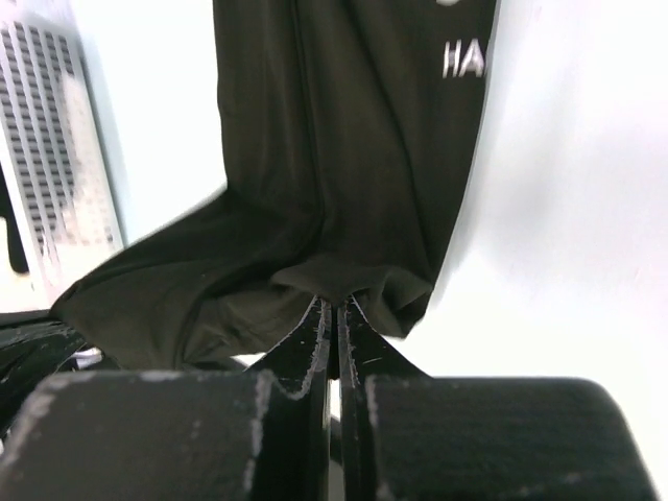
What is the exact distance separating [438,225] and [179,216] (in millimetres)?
271

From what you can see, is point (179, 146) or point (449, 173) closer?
point (449, 173)

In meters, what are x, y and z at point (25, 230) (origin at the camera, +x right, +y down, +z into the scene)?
(-0.295, -0.013, 0.369)

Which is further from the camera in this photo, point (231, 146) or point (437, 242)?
point (231, 146)

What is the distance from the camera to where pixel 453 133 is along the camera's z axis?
0.725ft

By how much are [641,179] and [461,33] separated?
0.358 ft

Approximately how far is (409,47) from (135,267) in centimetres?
20.4

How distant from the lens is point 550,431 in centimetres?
3.1

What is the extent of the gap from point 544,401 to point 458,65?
0.212 meters

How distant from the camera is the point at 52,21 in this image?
41.1 cm

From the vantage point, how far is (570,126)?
0.194 m

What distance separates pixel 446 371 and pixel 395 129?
152 mm

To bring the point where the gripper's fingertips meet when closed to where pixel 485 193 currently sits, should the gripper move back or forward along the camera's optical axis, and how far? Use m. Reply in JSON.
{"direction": "forward", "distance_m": 0.073}

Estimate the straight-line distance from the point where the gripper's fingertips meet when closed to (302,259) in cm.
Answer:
12.5

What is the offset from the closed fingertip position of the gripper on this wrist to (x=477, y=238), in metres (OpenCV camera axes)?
(0.075, -0.021, 0.081)

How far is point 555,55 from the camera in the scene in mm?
192

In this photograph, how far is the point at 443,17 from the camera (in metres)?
0.210

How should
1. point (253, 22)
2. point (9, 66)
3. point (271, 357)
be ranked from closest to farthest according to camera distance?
point (271, 357) < point (253, 22) < point (9, 66)

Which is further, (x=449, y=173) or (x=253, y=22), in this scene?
(x=253, y=22)

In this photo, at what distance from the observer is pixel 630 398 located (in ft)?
0.660

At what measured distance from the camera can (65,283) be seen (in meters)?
0.399

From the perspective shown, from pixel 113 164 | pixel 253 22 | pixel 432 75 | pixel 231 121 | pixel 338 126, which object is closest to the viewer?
pixel 432 75

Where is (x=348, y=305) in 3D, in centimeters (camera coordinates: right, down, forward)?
(0.1, 1.8, 12.6)

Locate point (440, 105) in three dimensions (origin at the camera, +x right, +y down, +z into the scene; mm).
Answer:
(52, -75, 222)

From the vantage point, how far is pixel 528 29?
196 millimetres

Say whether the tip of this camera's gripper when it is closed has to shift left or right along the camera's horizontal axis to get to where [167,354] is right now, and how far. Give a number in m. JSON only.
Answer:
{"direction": "left", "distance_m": 0.095}

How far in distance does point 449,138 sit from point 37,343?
248mm
